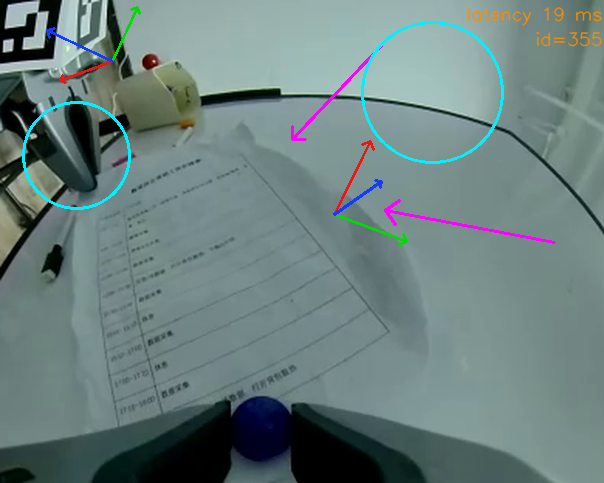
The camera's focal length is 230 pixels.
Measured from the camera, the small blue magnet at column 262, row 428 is 8.3cm away.
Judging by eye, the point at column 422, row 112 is 45.1cm from the camera.
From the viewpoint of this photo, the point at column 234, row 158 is 25.3cm away.
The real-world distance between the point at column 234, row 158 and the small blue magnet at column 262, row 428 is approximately 25.2cm.
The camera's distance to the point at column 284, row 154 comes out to 26.5cm.
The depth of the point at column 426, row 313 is 13.4cm.
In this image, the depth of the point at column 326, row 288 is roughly 14.1cm.
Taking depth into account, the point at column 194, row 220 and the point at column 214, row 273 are 6.1cm apart.
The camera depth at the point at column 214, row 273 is 14.4cm.
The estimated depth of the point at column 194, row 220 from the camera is 17.9cm.
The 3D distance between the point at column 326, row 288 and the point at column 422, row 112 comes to 48.7cm.
